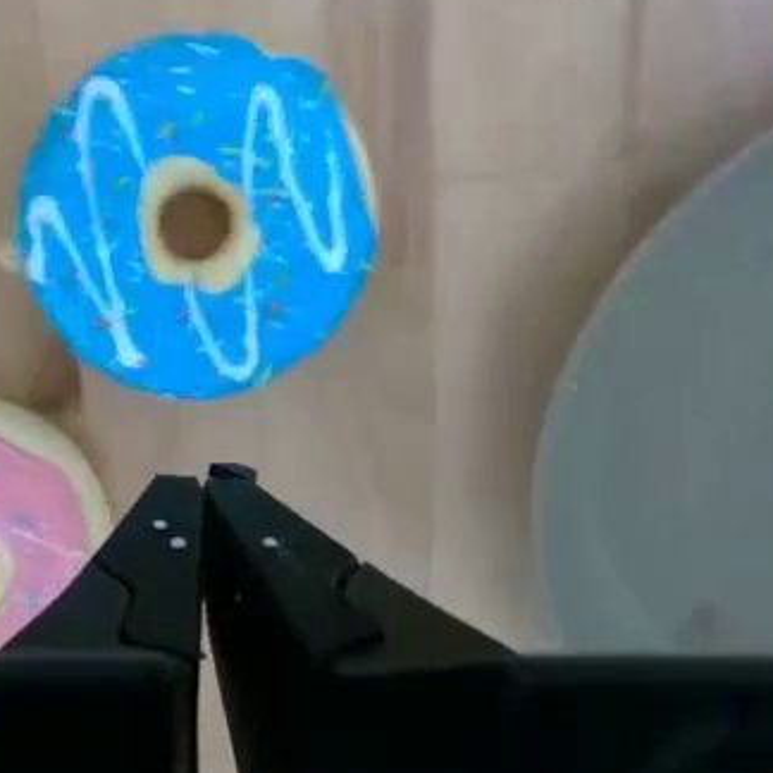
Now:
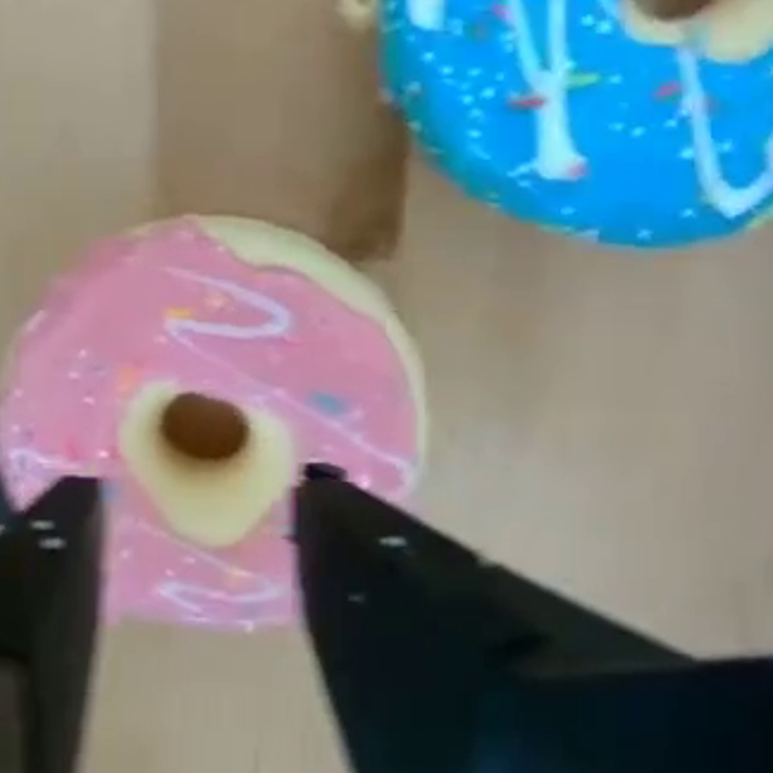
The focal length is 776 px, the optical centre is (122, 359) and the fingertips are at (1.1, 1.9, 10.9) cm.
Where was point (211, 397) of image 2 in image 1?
out of view
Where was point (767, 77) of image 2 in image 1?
[233, 303]
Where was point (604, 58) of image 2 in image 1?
[141, 297]
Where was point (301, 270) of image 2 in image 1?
out of view
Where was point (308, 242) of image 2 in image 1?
[8, 407]
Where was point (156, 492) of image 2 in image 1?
out of view
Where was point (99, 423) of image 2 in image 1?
out of view
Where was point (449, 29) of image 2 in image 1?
[50, 284]
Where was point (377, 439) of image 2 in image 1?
[60, 541]
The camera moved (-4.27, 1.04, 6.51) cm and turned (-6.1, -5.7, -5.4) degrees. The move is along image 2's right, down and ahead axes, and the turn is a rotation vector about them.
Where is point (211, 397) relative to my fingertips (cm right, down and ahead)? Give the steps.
Match in image 1: out of view, so can't triangulate
Depth ~ 13.9 cm
Right of the camera = (x - centre x) * depth / focal length = (211 - 122) * 13.9 / 776 = 1.6 cm
Down from the camera = (y - centre y) * depth / focal length = (397 - 359) * 13.9 / 776 = 0.7 cm
From the fingertips = (right, down, depth) - fingertips = (1.6, 0.7, 13.9) - (1.1, 1.9, 10.9) = (0.5, -1.2, 3.0) cm
Between the fingers? no
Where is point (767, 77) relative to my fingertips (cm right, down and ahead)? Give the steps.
Match in image 1: (233, 303)
Lens distortion: small
With the camera's turn undone = (233, 303) rotated by (6.1, 5.7, 5.4) degrees = (324, 232)
Disparity in x = 324 - 767 = -443 px
Pixels from centre = 324 - 122 = 202 px
Depth = (focal length * move right - pixels from centre * move ahead) / disparity = (776 * (-4.27) - 202 * 6.51) / (-443) = (-3313.52 - 1315.02) / (-443) = -4628.54 / (-443) = 10.4 cm
Right of the camera = (x - centre x) * depth / focal length = (767 - 122) * 10.4 / 776 = 8.6 cm
Down from the camera = (y - centre y) * depth / focal length = (77 - 359) * 10.4 / 776 = -3.8 cm
From the fingertips = (right, down, depth) - fingertips = (8.6, -3.8, 10.4) - (1.1, 1.9, 10.9) = (7.5, -5.7, -0.5) cm
Between the fingers? no
